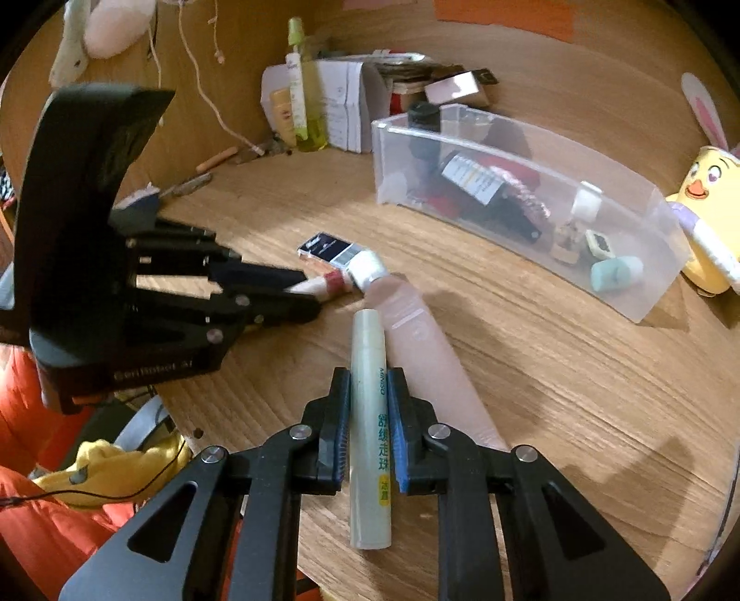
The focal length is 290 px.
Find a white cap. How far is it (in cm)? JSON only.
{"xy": [366, 268], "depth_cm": 16.8}
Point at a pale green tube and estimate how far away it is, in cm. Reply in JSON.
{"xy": [368, 414], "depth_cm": 10.6}
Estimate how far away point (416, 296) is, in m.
0.152
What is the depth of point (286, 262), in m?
0.205
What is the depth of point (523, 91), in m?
0.272
